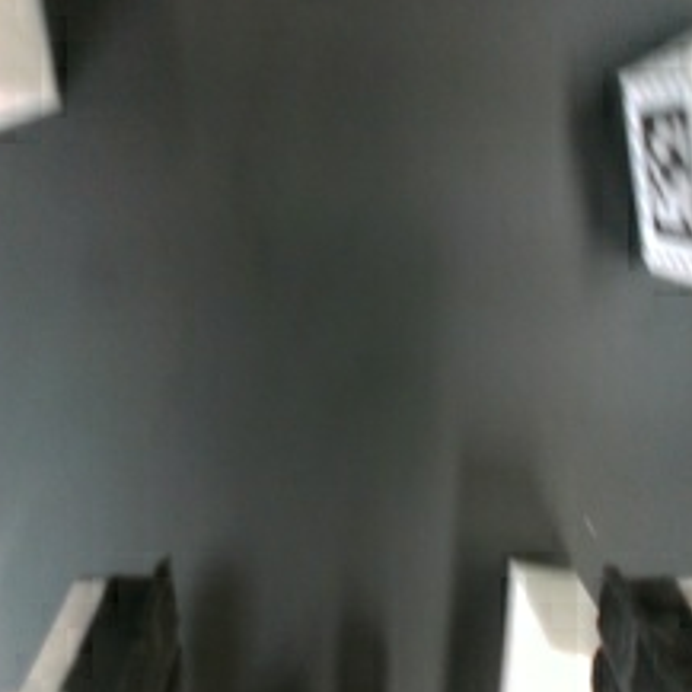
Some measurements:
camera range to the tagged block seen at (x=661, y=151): 128 mm.
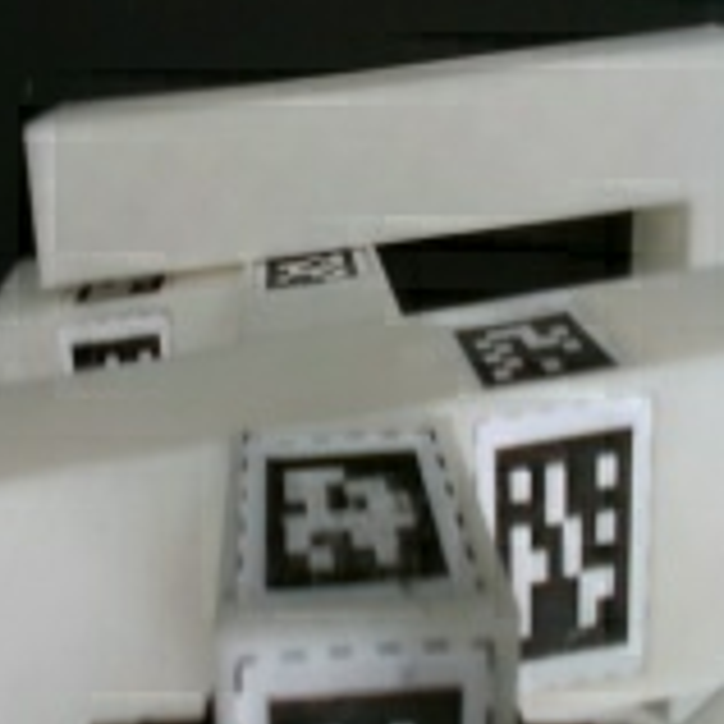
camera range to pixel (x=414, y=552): 77 mm.
